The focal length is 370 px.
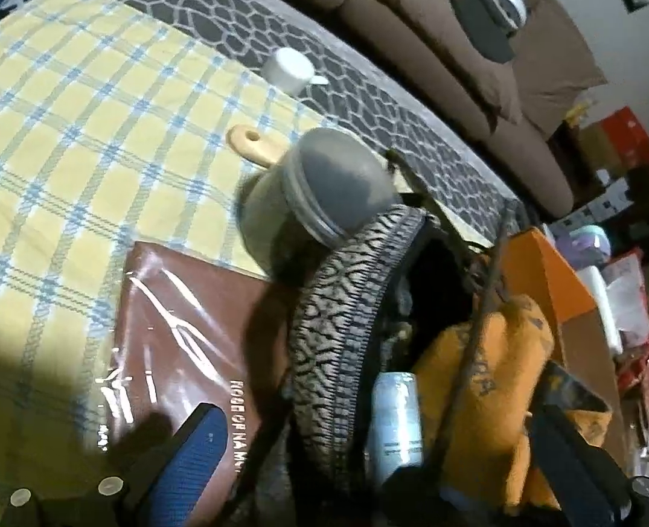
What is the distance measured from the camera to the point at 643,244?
2169 millimetres

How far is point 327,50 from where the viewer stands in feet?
1.306

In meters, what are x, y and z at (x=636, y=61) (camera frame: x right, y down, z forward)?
(1.679, -1.239, 1.319)

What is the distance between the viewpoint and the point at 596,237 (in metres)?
0.642

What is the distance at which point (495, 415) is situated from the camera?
6.58 inches

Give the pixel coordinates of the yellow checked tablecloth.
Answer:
(20, 166)

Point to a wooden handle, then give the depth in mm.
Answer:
(253, 145), 243 mm

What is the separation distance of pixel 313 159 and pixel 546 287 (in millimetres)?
223

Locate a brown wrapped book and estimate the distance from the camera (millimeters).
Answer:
(183, 335), 160 millimeters

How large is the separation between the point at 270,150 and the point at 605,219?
2358 millimetres

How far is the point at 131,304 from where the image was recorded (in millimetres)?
150

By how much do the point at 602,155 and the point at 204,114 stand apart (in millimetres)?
2293

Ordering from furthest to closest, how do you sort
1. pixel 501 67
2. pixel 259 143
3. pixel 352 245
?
pixel 501 67
pixel 259 143
pixel 352 245

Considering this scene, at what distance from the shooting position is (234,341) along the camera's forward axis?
17.6 cm

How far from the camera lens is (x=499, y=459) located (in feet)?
0.511

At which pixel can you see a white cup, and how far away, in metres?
[288,70], 0.288 metres

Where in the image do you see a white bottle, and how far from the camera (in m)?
(397,419), 0.186 m

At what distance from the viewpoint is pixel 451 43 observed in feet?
2.582

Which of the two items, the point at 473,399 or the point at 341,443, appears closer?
the point at 341,443

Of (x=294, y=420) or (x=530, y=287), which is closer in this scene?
(x=294, y=420)

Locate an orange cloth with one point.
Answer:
(497,395)

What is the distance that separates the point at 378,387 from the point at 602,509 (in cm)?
14.7

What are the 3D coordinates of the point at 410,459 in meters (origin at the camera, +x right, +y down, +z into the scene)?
(0.044, 0.105, 0.177)
